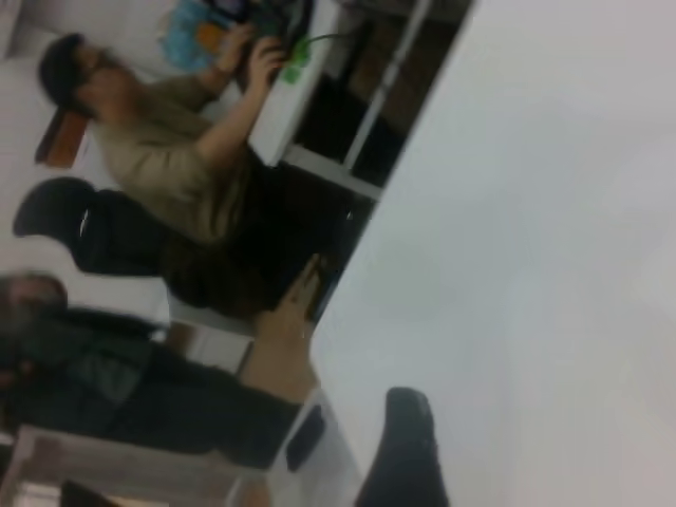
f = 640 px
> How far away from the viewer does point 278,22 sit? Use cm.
143.4 cm.
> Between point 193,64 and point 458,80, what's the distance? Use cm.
154.3 cm.
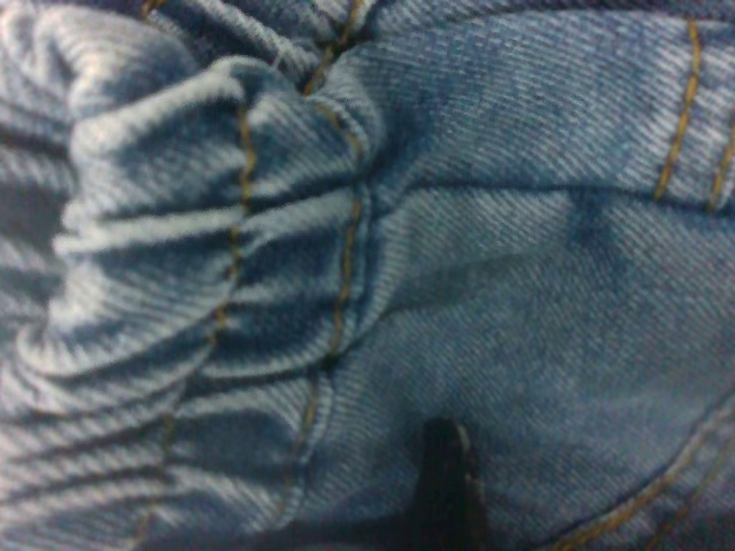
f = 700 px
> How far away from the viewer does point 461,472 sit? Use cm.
10.7 cm.
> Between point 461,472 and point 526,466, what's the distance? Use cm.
2.5 cm.
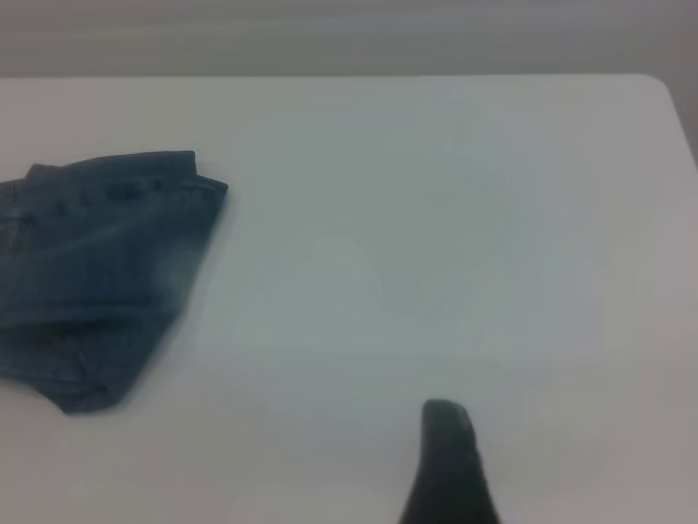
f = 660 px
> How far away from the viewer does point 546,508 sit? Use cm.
32.9 cm.
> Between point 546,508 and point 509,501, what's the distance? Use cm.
26.6 cm.
